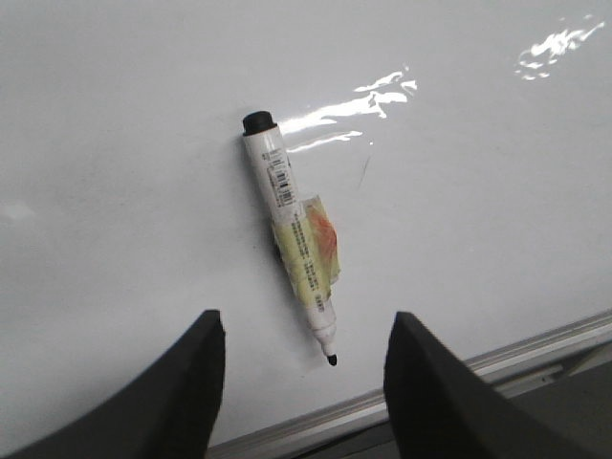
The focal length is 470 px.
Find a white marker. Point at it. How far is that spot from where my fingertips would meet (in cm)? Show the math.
Where the fingertips would meet: pixel (305, 344), depth ≈ 11.6 cm
White marker: pixel (294, 234), depth ≈ 20.9 cm
Ahead = object depth - fingertip depth = 20.9 - 11.6 = 9.3 cm
Right of the fingertips ≈ -0.5 cm
Down from the fingertips ≈ -2.2 cm
Total distance = √(ahead² + right² + down²) = √(9.3² + (-0.5)² + (-2.2)²) = 9.6 cm
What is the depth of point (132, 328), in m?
0.23
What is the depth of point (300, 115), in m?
0.22
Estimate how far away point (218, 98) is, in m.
0.21
